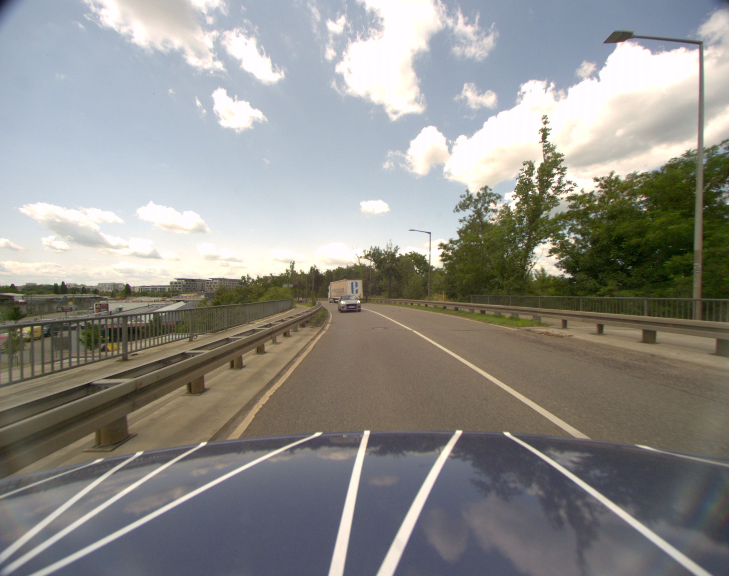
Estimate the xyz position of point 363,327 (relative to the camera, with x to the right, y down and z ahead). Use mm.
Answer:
(-58, 1977, 13454)

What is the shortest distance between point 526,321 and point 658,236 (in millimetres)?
5185

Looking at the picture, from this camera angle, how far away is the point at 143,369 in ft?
19.0

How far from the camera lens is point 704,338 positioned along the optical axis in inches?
201

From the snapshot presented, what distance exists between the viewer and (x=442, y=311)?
19.1m

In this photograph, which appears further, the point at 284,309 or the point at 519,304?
the point at 284,309

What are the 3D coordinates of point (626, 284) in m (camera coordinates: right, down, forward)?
(13.30, -0.19, 13.68)

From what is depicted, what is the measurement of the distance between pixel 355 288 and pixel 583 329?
34.6m

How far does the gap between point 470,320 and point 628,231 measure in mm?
7222

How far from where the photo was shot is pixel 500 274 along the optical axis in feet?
58.1

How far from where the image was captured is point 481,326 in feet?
38.8

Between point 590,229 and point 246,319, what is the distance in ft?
73.6

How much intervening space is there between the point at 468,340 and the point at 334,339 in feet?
15.5

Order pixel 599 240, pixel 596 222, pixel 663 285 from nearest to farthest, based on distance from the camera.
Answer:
pixel 663 285 < pixel 599 240 < pixel 596 222

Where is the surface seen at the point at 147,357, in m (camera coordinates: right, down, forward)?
(-5.51, 1.76, 6.92)

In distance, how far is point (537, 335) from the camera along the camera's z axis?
8.93m

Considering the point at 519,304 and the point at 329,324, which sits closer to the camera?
the point at 329,324

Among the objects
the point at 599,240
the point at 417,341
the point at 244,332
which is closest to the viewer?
the point at 417,341

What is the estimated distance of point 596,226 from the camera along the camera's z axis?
1757 cm

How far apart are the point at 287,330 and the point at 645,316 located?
1369cm

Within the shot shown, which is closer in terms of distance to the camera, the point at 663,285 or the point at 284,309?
the point at 663,285

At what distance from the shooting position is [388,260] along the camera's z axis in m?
37.2

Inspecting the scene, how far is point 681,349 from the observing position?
6.22 meters
